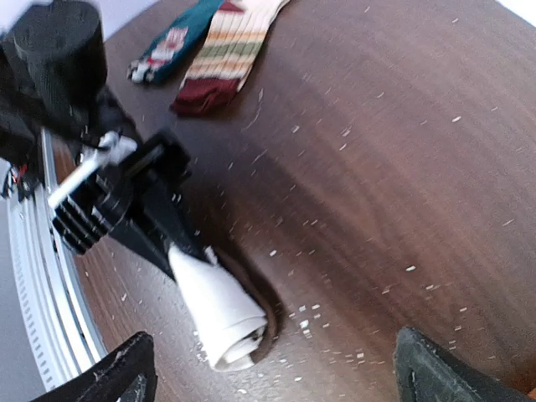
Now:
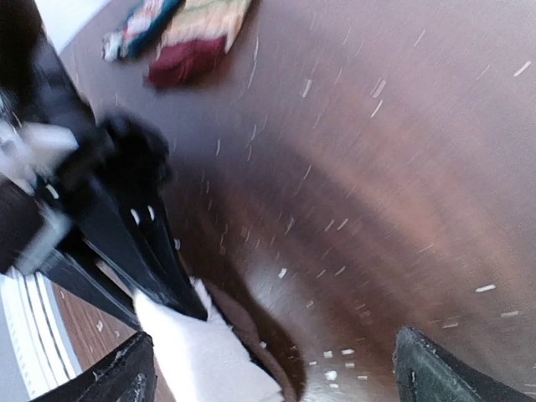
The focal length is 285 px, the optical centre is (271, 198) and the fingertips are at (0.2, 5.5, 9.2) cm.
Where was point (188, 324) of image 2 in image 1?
[203, 267]
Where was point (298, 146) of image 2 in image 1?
[288, 168]
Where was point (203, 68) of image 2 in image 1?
[220, 102]
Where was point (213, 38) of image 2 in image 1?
[228, 78]
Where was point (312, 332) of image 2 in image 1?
[292, 292]
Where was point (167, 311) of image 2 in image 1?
[190, 258]
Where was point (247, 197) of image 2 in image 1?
[250, 201]
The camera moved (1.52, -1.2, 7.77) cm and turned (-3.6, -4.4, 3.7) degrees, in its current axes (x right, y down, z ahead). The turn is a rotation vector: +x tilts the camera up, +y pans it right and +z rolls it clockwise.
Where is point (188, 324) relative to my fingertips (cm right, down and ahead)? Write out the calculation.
Same point in image 1: (203, 267)
Lens distortion: too large to triangulate
Depth by eye ≈ 11.6 cm
Right of the camera ≈ -3.7 cm
Down from the camera ≈ 5.6 cm
Offset = (right, down, depth) - fingertips = (-3.7, 5.6, 11.6) - (0.2, 5.5, 9.2) = (-3.9, 0.1, 2.4) cm
Between the fingers? no
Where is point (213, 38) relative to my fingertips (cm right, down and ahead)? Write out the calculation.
Same point in image 1: (228, 78)
Lens distortion: too large to triangulate
Depth by eye ≈ 21.0 cm
Right of the camera ≈ -4.9 cm
Down from the camera ≈ -13.5 cm
Offset = (right, down, depth) - fingertips = (-4.9, -13.5, 21.0) - (0.2, 5.5, 9.2) = (-5.1, -19.0, 11.8) cm
Between the fingers? no
